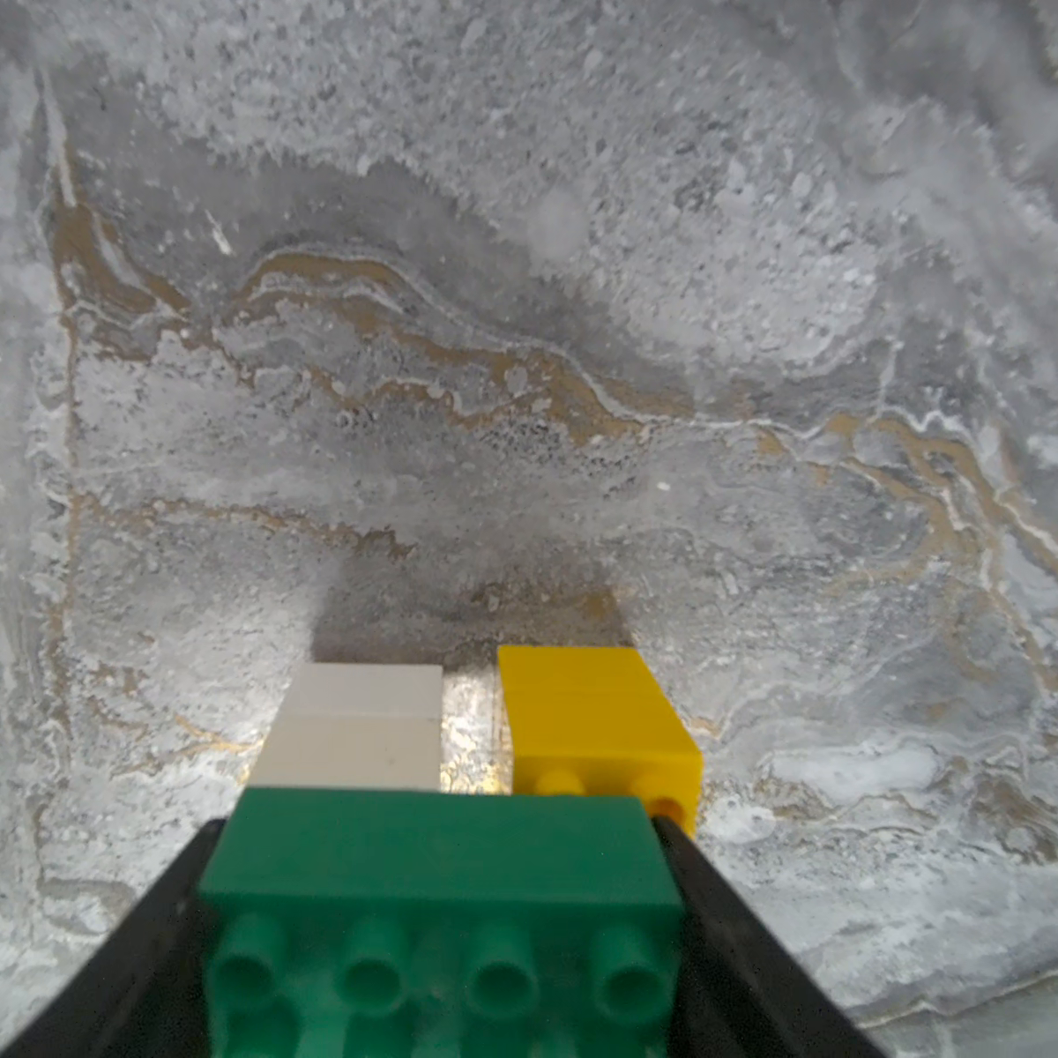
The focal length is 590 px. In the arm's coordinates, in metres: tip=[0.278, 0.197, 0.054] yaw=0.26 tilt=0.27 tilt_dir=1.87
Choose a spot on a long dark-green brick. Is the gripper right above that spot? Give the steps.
Long dark-green brick: at (439, 915)
Spot straight below the gripper: (447, 855)
Gap right in the image ≈ 0.000 m
Gap up in the image ≈ 0.010 m, after correcting for the viewing angle (in raw pixels, the point is below the landing spot)
Image right, in the arm's axes = (cos(yaw), sin(yaw)) = (cos(0.26), sin(0.26)) = (0.966, 0.257)
Image up, in the arm's axes = (-sin(yaw), cos(yaw)) = (-0.257, 0.966)
Move = gap right · image right + gap up · image up = 0.000 · (0.966, 0.257) + 0.010 · (-0.257, 0.966) = (-0.003, 0.010) m
New position = tip + move = (0.278, 0.197) + (-0.003, 0.010) = (0.275, 0.207) m
Length of the move = √((-0.003)² + 0.010²) = 0.010 m
Lined up (within 0.02 m)? 0.010 < 0.02, so yes
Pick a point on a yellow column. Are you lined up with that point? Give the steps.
Yellow column: at (593, 724)
Spot straight below the gripper: (447, 855)
Gap right in the image ≈ 0.026 m
Gap up in the image ≈ 0.015 m
Image right, in the arm's axes = (cos(yaw), sin(yaw)) = (cos(0.26), sin(0.26)) = (0.966, 0.257)
Image up, in the arm's axes = (-sin(yaw), cos(yaw)) = (-0.257, 0.966)
Move = gap right · image right + gap up · image up = 0.026 · (0.966, 0.257) + 0.015 · (-0.257, 0.966) = (0.021, 0.021) m
New position = tip + move = (0.278, 0.197) + (0.021, 0.021) = (0.299, 0.218) m
Length of the move = √(0.021² + 0.021²) = 0.030 m
Lined up (within 0.02 m)? 0.030 ≥ 0.02, so no
